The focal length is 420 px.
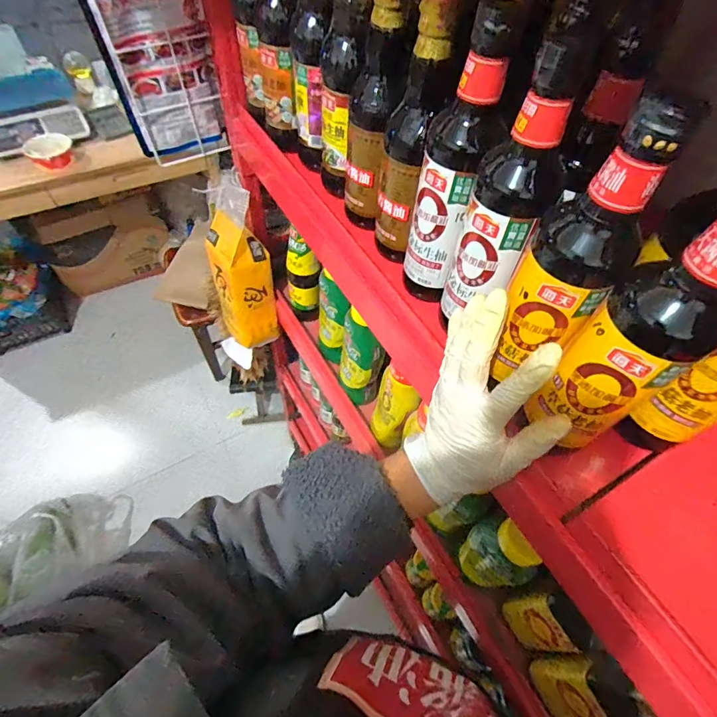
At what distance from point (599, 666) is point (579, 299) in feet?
1.32

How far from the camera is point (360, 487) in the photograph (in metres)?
0.36

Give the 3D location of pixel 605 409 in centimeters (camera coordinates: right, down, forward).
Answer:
(17.0, 3.5, 28.6)

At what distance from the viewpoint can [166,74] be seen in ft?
2.03

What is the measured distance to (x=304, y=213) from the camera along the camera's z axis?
0.55 m

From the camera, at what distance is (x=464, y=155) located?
1.094 feet

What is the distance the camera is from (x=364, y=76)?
0.40 meters

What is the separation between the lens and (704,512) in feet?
1.10

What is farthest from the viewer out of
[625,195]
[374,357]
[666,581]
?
[374,357]

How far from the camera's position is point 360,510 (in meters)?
0.35

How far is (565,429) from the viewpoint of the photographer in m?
0.30

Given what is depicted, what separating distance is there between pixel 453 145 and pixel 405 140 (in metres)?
0.07

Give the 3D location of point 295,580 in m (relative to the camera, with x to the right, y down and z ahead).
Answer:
(-0.051, 0.179, 0.336)

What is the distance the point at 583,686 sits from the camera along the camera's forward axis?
0.44 m

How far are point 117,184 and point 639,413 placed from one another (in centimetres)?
178.5

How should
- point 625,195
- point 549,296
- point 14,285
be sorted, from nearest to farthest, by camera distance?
point 625,195
point 549,296
point 14,285

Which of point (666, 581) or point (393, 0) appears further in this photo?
point (393, 0)

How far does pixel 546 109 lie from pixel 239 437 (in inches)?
66.94

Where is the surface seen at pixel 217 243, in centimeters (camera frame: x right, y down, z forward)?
(-28.0, -22.9, 82.7)

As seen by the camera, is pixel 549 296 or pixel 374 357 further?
pixel 374 357

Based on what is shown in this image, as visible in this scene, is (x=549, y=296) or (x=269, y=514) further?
(x=269, y=514)

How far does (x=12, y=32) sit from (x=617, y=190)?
2.35 m

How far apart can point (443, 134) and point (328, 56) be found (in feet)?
0.63
